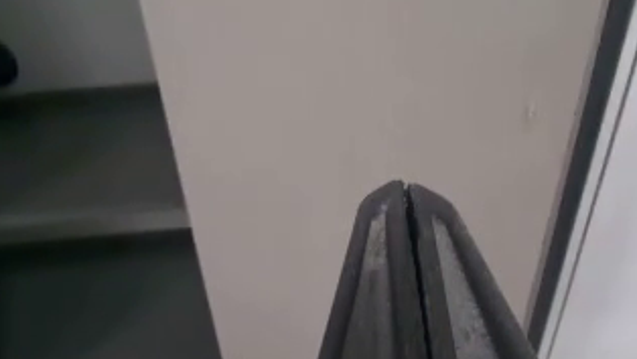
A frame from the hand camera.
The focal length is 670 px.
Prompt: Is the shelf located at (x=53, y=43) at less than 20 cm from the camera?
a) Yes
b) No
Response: b

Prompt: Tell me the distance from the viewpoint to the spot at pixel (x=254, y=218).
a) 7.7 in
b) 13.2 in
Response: b

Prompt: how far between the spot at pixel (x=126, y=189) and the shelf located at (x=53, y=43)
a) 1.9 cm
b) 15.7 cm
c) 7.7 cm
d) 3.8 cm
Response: b

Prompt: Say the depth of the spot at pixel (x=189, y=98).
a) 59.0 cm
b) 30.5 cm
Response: b

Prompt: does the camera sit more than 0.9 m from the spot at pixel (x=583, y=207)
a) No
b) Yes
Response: a

